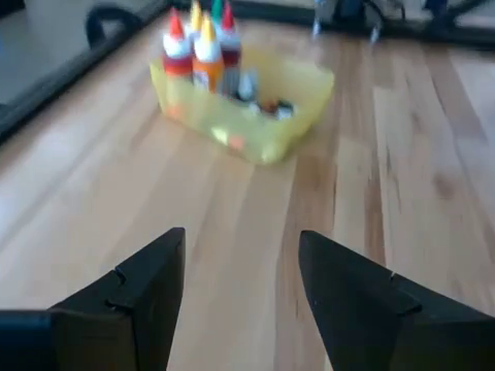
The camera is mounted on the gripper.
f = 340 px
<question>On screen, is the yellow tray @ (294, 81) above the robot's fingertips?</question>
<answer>yes</answer>
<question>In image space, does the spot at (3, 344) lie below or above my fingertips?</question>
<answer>below</answer>
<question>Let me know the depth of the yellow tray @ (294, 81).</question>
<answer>approx. 41.6 cm</answer>
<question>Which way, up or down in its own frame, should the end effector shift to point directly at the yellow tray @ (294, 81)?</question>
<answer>up</answer>
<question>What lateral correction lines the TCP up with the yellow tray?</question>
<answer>8.4 cm right</answer>
